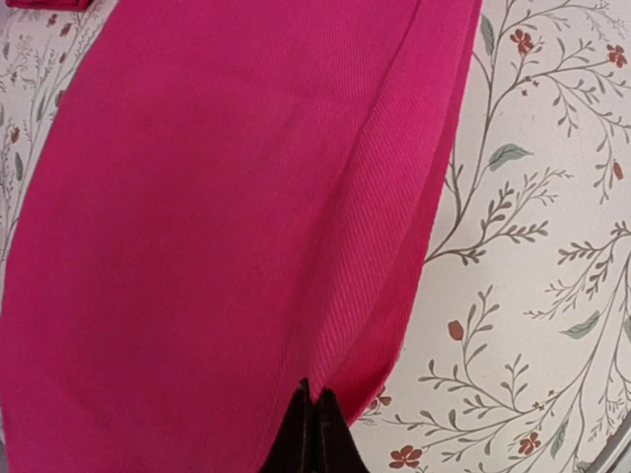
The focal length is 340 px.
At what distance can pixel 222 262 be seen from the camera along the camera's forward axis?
16.3 cm

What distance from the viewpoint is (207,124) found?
0.552ft

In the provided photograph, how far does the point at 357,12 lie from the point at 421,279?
0.474ft

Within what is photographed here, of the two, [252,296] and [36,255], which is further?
[36,255]

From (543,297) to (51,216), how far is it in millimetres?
312

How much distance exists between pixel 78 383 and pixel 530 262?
291mm

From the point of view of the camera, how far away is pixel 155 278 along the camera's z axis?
0.559 feet

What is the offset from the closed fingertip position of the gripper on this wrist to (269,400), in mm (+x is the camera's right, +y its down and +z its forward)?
(-22, 33, 60)

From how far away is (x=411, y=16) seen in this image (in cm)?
14.9

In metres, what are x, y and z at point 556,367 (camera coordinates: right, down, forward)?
(0.135, 0.075, 0.142)

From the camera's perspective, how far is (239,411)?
15.7 cm

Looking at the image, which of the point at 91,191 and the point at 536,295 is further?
the point at 91,191

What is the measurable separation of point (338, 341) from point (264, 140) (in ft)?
0.337

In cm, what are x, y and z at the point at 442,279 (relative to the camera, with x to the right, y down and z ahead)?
(6.3, 2.3, 15.5)

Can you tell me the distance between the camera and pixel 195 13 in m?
0.172

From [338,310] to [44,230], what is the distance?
0.219 meters

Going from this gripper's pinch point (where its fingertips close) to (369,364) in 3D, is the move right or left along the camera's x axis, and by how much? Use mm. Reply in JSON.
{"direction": "right", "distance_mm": 26}

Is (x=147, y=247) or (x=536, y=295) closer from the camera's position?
(x=536, y=295)

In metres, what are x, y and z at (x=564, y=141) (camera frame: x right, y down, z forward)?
(0.134, -0.048, 0.140)

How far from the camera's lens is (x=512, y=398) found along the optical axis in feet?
0.482

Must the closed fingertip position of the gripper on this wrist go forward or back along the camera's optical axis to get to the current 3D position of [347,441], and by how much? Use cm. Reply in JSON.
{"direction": "back", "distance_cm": 2.9}

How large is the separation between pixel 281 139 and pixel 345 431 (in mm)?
131

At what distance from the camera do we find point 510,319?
5.82 inches

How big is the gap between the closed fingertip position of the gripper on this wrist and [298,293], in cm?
6.4

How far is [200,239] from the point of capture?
6.53 inches
